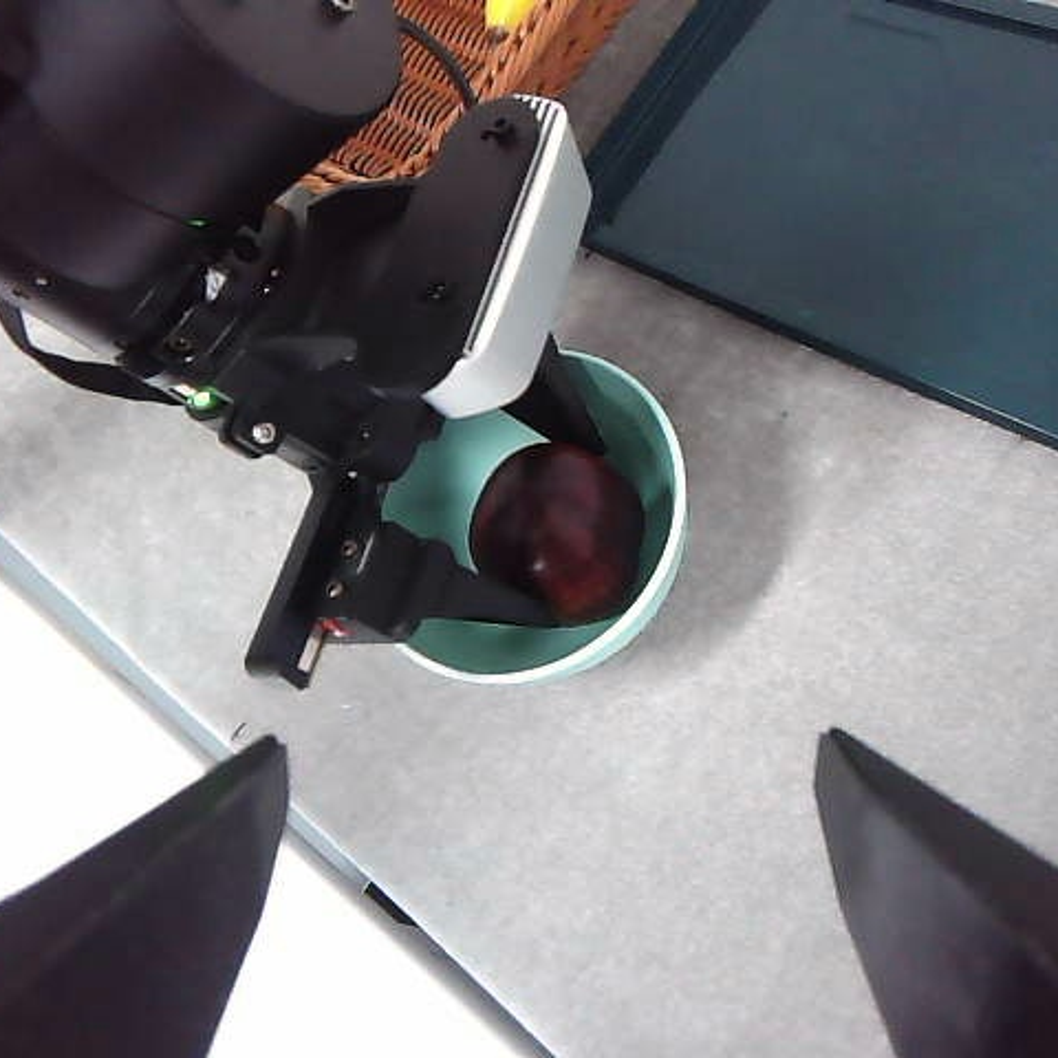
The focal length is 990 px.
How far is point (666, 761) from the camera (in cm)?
34.0
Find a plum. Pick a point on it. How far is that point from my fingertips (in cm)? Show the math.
Where the fingertips would meet: pixel (558, 764), depth ≈ 12.3 cm
Plum: pixel (560, 519), depth ≈ 31.6 cm
Forward = object depth - fingertip depth = 31.6 - 12.3 = 19.3 cm
Right of the fingertips ≈ 0.2 cm
Down from the fingertips ≈ -3.2 cm
Distance = sqrt(forward^2 + right^2 + down^2) = sqrt(19.3^2 + 0.2^2 + (-3.2)^2) = 19.6 cm
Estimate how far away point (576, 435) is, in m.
0.332
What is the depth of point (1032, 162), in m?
0.368
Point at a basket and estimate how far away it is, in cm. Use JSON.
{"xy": [545, 54], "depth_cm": 42.3}
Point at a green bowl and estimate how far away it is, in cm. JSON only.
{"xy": [433, 497], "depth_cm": 36.6}
